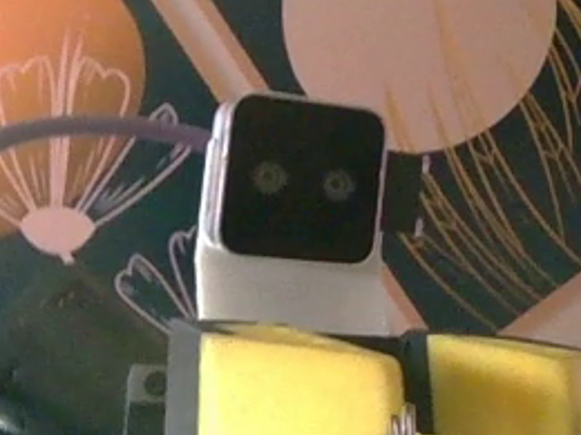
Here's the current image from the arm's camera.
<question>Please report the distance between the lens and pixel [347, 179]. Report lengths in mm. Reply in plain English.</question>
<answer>229 millimeters or so.</answer>
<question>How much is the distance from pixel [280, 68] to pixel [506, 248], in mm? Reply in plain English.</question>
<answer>About 261 millimeters apart.</answer>
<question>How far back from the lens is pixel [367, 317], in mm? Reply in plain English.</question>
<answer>226 millimeters from the camera.</answer>
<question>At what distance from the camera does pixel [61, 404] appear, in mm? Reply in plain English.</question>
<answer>Approximately 272 millimeters.</answer>
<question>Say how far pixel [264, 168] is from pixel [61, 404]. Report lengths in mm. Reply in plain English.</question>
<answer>Around 102 millimeters.</answer>
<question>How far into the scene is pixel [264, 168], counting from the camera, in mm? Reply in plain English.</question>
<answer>About 225 millimeters from the camera.</answer>
